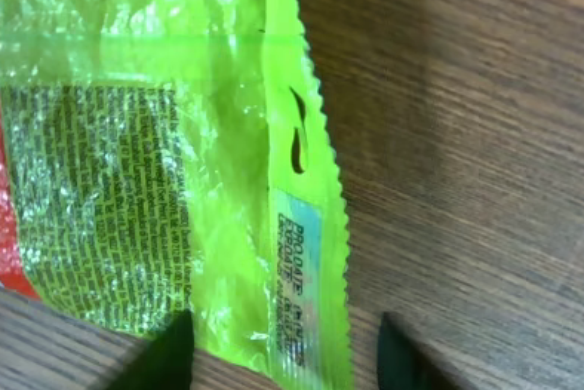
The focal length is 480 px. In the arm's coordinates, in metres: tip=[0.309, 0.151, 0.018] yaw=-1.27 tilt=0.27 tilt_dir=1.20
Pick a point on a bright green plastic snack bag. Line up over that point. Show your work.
Bright green plastic snack bag: pixel (89, 159)
Spot straight below the gripper: (287, 324)
Gap right in the image: about -0.041 m
Gap up in the image: about 0.032 m
Image right, in the arm's axes = (cos(yaw), sin(yaw)) = (cos(-1.27), sin(-1.27)) = (0.296, -0.955)
Image up, in the arm's axes = (-sin(yaw), cos(yaw)) = (0.955, 0.296)
Move = gap right * image right + gap up * image up = -0.041 * (0.296, -0.955) + 0.032 * (0.955, 0.296) = (0.018, 0.049) m
Target = tip + move = (0.309, 0.151) + (0.018, 0.049) = (0.327, 0.200) m
Length of the move = sqrt(0.018^2 + 0.049^2) = 0.052 m
Lined up before moving (within 0.02 m)? 0.052 >= 0.02, so no
